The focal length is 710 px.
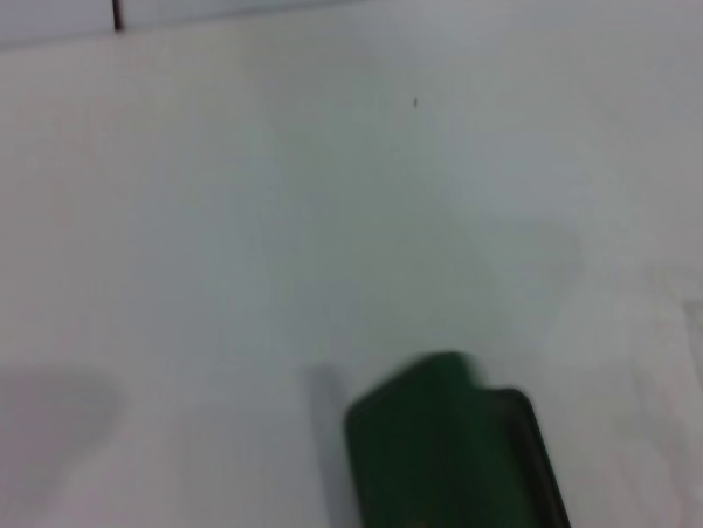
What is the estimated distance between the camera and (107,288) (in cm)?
28.7

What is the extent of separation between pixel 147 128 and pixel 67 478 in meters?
0.156

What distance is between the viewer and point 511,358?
315 millimetres

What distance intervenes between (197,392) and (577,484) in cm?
15.9

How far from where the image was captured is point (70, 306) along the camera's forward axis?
0.921 ft

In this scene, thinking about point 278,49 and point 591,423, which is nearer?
point 591,423

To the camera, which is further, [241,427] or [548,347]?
[548,347]

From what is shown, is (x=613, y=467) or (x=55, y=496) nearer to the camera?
(x=55, y=496)

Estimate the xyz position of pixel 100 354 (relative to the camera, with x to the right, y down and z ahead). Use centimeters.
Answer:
(-9.7, 3.5, 27.5)

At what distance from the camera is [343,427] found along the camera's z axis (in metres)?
0.281

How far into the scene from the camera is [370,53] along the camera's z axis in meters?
0.375

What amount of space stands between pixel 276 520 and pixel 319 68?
0.219 metres

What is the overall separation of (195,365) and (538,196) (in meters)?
0.188

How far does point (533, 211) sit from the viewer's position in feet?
1.161

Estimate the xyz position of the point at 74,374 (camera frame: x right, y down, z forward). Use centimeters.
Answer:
(-10.4, 4.2, 26.9)

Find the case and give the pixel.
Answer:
(447, 463)

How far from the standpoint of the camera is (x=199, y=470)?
26.5 cm

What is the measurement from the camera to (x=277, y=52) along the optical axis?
0.361 m
